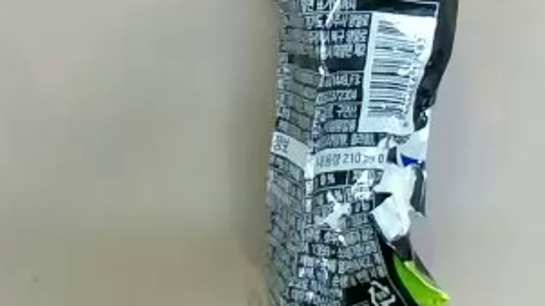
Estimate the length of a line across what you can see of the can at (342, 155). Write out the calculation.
True size ≈ 4.3 cm
Opposite edges: (271, 154), (426, 157)
Apparent size = √((426 − 271)² + (157 − 154)²) = 155 px
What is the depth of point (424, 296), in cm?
17.5
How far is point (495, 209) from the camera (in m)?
0.215
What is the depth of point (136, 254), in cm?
20.4
